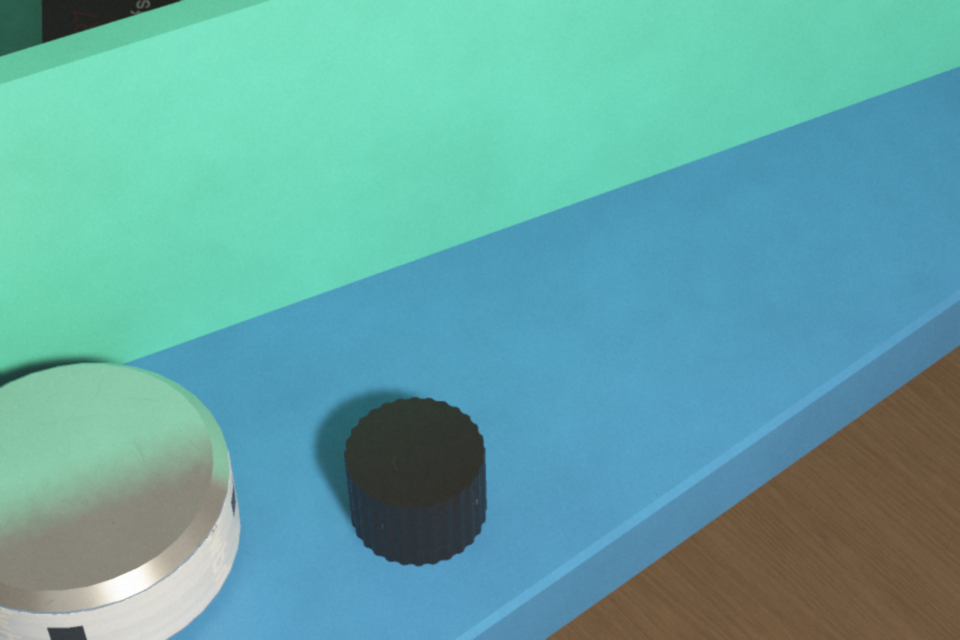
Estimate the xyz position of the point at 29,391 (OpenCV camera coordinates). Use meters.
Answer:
(-0.127, 0.020, 0.570)

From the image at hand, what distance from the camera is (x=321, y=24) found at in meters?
0.563

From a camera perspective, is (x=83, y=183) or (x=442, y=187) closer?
(x=83, y=183)

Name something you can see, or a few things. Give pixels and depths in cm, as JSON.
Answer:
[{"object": "cap", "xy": [416, 481], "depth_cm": 55.6}]

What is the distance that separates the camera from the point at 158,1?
2.328ft

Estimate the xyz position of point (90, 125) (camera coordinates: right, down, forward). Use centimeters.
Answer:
(-10.6, -5.3, 55.2)

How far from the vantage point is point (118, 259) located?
0.591 metres

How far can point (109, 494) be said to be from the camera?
546mm

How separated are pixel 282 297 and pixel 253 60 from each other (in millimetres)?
97

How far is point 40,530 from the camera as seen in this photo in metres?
0.538

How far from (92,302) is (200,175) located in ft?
0.172

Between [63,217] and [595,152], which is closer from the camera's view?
[63,217]

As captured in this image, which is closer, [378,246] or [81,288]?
[81,288]

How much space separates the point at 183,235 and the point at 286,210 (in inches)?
1.28

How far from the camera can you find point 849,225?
25.81 inches

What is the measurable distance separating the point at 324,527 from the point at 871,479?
1.138 metres

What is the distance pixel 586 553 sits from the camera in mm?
573

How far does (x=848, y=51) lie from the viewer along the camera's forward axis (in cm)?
67.3
